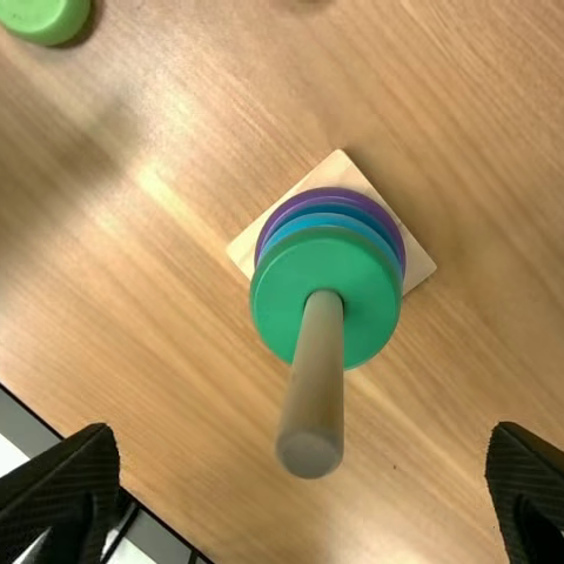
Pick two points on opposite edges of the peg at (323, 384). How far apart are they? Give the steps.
Physical size ≈ 1.3 cm
Endpoints: (288, 384), (343, 384)
Size in pixels = 343 - 288 = 55 px
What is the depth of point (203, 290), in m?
0.279
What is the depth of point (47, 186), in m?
0.268
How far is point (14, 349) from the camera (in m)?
0.300
